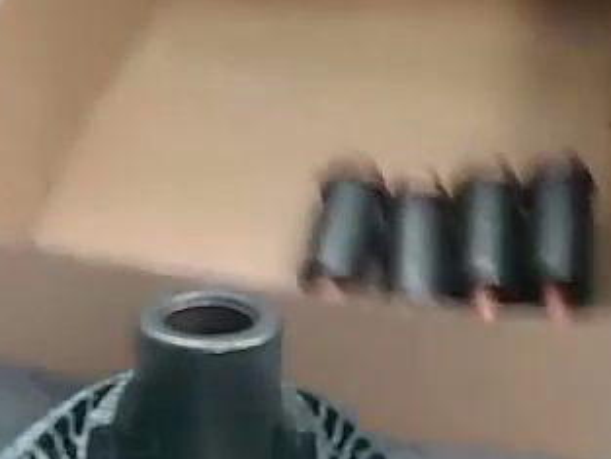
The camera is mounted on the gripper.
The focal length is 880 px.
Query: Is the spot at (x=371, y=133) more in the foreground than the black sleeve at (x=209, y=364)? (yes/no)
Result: no
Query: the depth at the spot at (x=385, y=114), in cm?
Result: ~30.9 centimetres
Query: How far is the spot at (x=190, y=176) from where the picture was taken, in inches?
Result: ~11.9 inches
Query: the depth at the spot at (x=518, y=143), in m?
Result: ~0.290 metres
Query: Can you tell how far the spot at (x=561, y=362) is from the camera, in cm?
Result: ~18.1 centimetres
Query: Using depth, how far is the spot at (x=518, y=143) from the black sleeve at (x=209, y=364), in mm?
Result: ~206 millimetres
